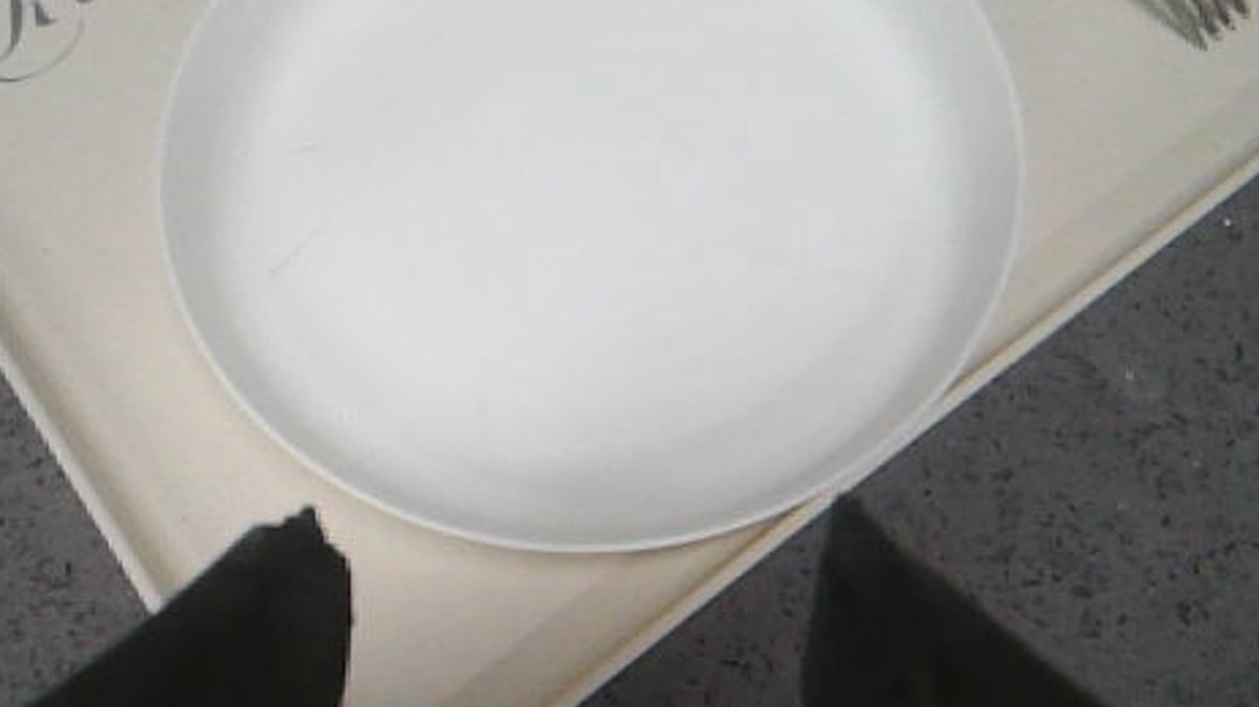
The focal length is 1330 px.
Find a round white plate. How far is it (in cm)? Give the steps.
Location: (594, 131)
Edges: (161, 179), (1021, 179)
Span in the image = 1021 - 161 = 860 px
Actual span: about 18.2 cm
Distance from the camera = focal length * actual span / span in the image = 1330 * 18.2 / 860 = 28.1 cm
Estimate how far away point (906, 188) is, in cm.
29.7
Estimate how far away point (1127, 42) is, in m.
0.312
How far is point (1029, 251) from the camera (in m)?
0.290
